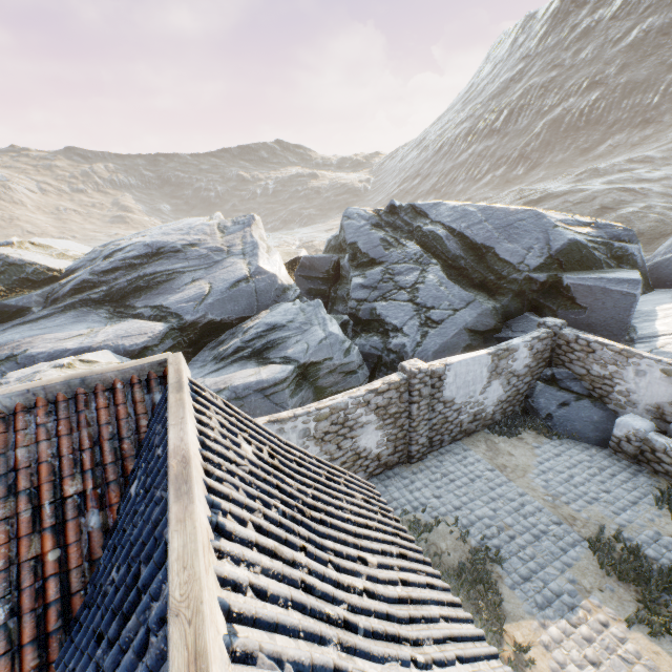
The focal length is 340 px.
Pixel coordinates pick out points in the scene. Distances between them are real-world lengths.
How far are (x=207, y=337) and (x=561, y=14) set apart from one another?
114 m

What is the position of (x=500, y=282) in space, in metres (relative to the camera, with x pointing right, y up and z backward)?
(7.11, 2.30, -14.55)

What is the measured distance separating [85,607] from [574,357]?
13337 millimetres

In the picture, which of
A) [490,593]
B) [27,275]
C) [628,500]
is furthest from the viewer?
[27,275]

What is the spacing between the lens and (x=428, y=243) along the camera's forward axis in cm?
1680

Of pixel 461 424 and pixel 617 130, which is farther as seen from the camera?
pixel 617 130

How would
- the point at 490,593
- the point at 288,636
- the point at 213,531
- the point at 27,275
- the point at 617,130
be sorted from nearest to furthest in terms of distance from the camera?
the point at 288,636 < the point at 213,531 < the point at 490,593 < the point at 27,275 < the point at 617,130

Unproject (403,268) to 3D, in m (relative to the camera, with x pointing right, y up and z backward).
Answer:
(3.21, 3.21, -15.91)

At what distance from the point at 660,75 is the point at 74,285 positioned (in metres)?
88.7

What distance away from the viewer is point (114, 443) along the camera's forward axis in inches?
148

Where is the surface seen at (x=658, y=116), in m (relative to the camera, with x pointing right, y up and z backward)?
(52.01, 35.43, -54.12)

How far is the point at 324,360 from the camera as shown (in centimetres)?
1266

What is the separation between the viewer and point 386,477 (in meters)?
10.0

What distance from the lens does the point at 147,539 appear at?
97.0 inches

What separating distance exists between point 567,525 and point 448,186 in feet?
270

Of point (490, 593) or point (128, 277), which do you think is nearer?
point (490, 593)

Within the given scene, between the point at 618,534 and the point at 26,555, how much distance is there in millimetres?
10679

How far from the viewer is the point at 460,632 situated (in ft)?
11.8

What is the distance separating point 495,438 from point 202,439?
10.7 m

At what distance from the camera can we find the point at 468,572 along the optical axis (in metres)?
7.16

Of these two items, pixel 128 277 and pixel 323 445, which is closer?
pixel 323 445

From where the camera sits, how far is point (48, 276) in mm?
20359

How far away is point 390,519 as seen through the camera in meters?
5.14
